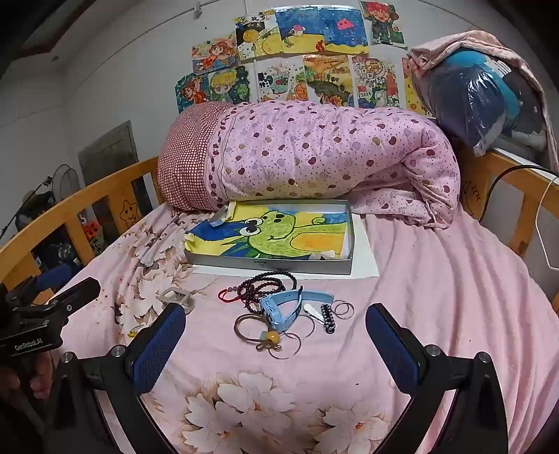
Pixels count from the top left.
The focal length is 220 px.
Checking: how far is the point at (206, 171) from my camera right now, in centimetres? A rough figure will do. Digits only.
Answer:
57
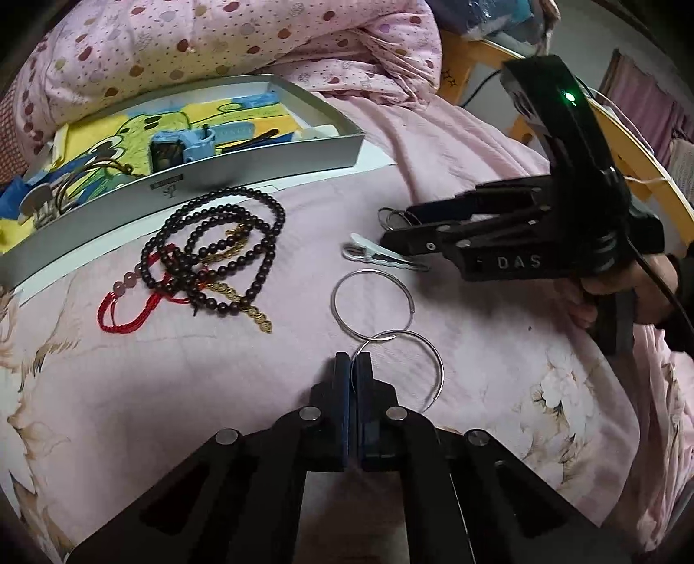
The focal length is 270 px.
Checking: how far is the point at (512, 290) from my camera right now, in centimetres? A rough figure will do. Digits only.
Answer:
17
